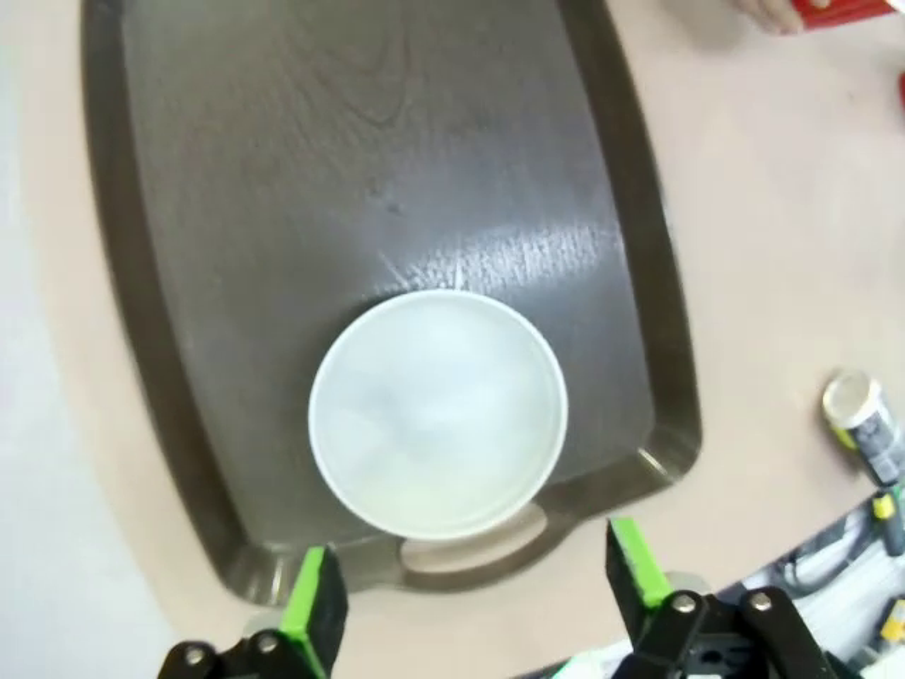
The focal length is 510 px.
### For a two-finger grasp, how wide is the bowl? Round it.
around 0.11 m

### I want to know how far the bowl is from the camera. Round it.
around 0.26 m

